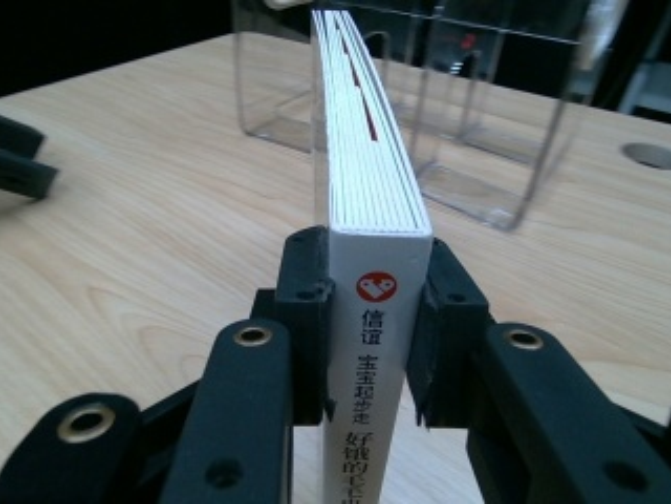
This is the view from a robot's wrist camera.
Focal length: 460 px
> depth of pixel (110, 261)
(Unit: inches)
roughly 10.2 in
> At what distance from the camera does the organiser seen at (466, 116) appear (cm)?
roughly 38.3 cm
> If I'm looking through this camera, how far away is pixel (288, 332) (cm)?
roughly 7.2 cm
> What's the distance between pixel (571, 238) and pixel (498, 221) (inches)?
roughly 1.8 in
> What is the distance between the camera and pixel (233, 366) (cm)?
roughly 6.3 cm
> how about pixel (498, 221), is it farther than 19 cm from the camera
yes
